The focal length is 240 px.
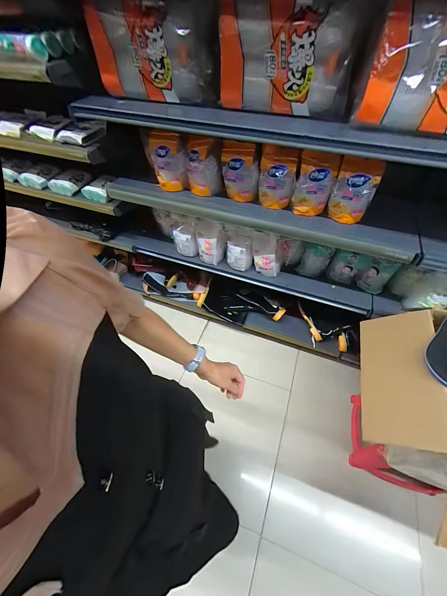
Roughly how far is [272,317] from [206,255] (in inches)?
20.42

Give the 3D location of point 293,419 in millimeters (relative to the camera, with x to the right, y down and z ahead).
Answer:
(357, 617, 1222)

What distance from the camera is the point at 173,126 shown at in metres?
0.741

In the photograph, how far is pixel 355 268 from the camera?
38.46 inches

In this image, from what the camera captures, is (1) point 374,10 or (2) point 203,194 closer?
(1) point 374,10

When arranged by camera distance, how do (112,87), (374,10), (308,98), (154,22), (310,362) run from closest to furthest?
(374,10) < (308,98) < (154,22) < (112,87) < (310,362)

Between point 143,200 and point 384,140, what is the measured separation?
862mm

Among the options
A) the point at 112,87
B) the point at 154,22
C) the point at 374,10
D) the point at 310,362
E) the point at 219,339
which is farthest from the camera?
the point at 219,339

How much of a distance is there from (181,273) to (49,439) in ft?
4.476

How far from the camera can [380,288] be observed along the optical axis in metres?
1.009

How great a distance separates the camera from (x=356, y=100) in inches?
24.16

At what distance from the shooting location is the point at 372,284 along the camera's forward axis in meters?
1.002

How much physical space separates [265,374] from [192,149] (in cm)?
117.7

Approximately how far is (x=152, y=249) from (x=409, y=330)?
1.165 m

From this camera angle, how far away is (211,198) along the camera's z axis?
94.5 cm

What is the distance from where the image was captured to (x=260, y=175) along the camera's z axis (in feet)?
2.702

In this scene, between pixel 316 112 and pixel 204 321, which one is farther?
pixel 204 321

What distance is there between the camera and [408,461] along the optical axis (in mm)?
658

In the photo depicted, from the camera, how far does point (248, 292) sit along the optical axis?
1.401m

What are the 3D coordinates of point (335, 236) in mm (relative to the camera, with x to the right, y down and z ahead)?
(377, -206, 787)

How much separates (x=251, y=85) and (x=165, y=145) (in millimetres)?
376

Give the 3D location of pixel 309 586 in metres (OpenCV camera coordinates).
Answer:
(0.312, 1.047, 0.887)

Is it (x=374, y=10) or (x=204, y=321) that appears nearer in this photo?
(x=374, y=10)
